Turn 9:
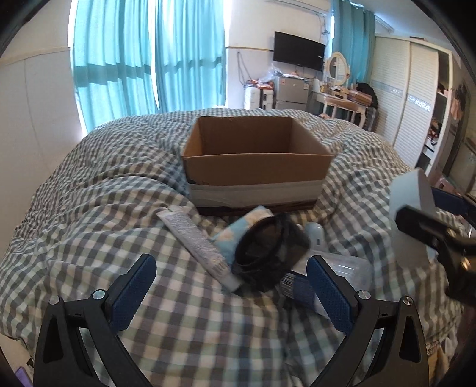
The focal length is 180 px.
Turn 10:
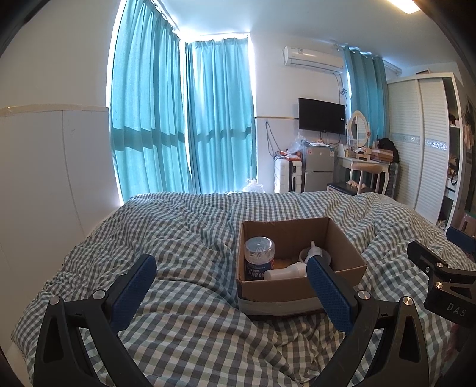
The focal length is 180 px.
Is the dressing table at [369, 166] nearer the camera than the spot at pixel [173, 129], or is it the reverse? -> The dressing table at [369, 166]
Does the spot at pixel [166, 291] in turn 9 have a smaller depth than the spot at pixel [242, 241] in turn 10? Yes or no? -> Yes
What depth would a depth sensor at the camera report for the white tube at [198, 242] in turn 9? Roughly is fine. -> 7 in
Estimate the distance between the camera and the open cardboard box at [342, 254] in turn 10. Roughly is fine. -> 13 in
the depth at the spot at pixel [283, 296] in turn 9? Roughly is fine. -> 7 in
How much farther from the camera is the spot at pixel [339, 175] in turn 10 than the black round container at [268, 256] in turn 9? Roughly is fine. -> 79 in
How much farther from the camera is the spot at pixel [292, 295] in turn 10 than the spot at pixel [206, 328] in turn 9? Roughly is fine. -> 5 in
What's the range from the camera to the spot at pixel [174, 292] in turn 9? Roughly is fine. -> 5 in
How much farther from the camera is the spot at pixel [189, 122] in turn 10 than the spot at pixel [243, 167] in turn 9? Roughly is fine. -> 80 in
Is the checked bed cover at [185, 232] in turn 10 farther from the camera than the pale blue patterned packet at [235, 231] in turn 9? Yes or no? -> Yes
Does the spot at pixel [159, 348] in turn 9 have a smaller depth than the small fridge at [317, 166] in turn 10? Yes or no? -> Yes
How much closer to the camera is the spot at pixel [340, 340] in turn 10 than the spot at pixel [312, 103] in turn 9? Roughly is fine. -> 71 in
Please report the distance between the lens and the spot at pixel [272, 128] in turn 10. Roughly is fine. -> 88 in
